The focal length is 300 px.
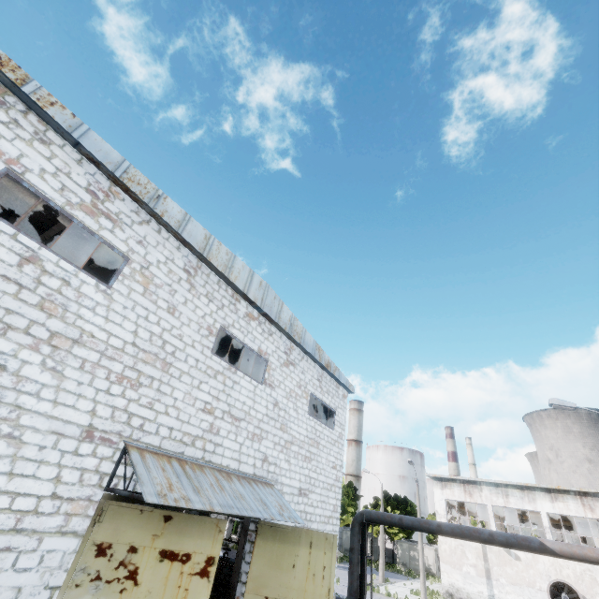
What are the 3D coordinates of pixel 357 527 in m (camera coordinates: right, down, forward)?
(3.17, 12.57, 16.52)

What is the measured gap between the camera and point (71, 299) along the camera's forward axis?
6.66m

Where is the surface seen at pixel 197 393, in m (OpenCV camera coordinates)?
(-3.07, 2.82, 8.98)

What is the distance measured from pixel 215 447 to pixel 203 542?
2.50 metres

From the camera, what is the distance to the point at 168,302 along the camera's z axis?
28.7 feet

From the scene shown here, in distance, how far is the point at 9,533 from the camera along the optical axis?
5.19 metres

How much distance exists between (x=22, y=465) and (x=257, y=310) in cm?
788

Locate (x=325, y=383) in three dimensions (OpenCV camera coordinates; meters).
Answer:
(1.37, 4.46, 15.95)

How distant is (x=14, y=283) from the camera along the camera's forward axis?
19.3ft

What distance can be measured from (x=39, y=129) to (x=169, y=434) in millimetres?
7920

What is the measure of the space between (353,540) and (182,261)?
1711cm

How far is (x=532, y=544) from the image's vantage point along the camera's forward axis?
12906 mm

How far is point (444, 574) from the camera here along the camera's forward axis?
27516 millimetres

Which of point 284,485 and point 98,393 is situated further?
point 284,485

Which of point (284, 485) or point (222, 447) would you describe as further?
point (284, 485)

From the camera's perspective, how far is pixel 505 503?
28078 mm

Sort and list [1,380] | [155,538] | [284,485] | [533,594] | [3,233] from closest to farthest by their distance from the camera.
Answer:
1. [1,380]
2. [3,233]
3. [155,538]
4. [284,485]
5. [533,594]

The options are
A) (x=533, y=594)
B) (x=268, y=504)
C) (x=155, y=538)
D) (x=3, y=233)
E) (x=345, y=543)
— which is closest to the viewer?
(x=3, y=233)

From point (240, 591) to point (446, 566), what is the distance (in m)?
28.8

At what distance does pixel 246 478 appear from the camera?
977 cm

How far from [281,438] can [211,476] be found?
4.14 metres

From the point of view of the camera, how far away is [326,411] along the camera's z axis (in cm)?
1789
